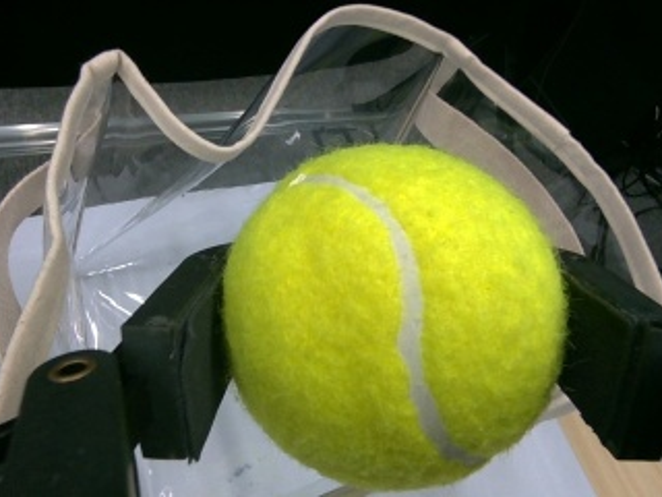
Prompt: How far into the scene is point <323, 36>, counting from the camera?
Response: About 0.224 meters.

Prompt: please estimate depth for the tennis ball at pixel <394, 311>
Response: About 0.062 meters.

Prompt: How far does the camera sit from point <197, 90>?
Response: About 1.258 meters.

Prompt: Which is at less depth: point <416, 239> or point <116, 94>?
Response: Point <416, 239>.

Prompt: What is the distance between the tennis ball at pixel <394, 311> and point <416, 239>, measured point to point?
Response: About 0.011 meters.

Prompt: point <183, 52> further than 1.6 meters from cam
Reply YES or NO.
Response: NO.

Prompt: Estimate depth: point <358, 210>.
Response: About 0.067 meters.

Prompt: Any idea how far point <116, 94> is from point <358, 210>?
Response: About 0.183 meters.

